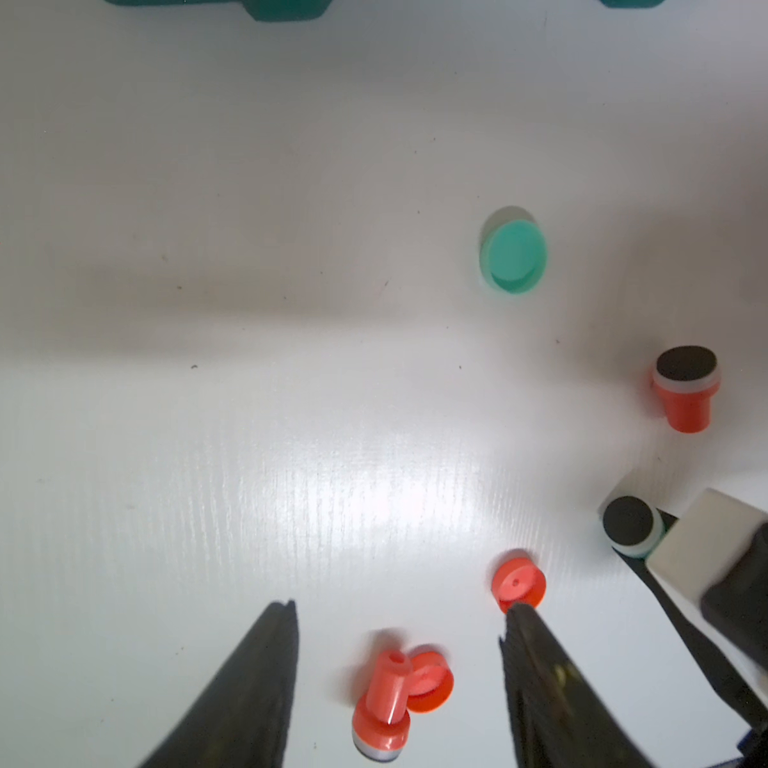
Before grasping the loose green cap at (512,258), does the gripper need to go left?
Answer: no
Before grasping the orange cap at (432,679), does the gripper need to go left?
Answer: no
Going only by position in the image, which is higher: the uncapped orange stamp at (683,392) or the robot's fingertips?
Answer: the uncapped orange stamp at (683,392)
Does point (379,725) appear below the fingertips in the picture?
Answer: yes
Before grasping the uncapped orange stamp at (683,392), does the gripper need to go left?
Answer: no
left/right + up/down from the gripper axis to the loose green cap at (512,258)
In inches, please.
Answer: 1.8 in to the right, 2.1 in up
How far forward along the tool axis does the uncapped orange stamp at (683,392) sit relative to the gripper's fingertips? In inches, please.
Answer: 4.2 in
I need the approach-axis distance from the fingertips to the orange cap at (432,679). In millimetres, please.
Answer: 63 mm
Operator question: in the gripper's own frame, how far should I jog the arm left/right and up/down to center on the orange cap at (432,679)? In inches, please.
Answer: 0.6 in to the right, 5.0 in down
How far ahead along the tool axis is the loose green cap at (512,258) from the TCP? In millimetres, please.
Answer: 113 mm
